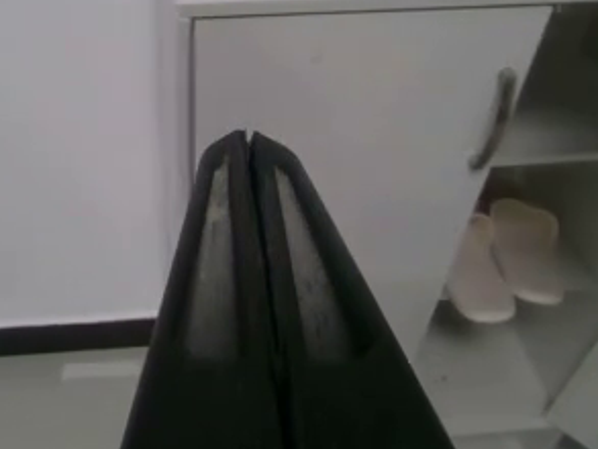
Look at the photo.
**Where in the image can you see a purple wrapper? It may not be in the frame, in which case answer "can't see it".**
can't see it

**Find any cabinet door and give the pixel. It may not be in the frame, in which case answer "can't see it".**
x=362, y=196

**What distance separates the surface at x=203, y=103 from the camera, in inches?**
17.7 inches

